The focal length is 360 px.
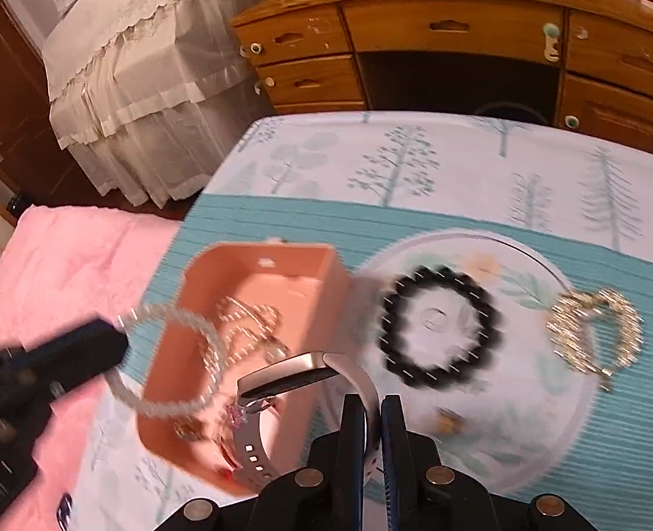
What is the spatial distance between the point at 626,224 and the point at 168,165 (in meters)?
1.748

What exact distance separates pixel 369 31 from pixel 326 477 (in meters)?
1.008

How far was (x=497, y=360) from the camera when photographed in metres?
0.233

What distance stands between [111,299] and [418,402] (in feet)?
2.214

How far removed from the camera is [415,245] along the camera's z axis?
314 mm

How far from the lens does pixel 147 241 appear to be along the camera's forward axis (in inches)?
28.01

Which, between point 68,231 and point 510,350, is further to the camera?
point 68,231

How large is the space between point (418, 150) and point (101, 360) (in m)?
0.370

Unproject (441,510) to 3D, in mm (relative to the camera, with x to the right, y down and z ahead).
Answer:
(24, 54, 62)

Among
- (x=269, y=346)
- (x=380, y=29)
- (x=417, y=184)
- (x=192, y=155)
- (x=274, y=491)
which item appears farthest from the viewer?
(x=192, y=155)

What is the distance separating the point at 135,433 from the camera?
0.300 m

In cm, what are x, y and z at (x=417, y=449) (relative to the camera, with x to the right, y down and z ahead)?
(2.4, 4.9, 8.4)

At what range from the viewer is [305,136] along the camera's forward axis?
0.475 m

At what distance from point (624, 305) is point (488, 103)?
2.764 ft

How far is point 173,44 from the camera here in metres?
0.937

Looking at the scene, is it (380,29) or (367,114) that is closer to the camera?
(367,114)

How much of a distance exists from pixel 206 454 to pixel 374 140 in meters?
0.386

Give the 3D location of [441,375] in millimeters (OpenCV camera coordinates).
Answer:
(83, 78, 239)

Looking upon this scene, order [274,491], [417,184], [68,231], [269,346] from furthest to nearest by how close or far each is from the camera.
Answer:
[68,231] > [417,184] > [269,346] > [274,491]

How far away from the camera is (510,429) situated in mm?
203

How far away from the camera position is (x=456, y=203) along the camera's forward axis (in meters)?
0.326

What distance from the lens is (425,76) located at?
88.6 centimetres

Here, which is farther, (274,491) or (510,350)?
(510,350)
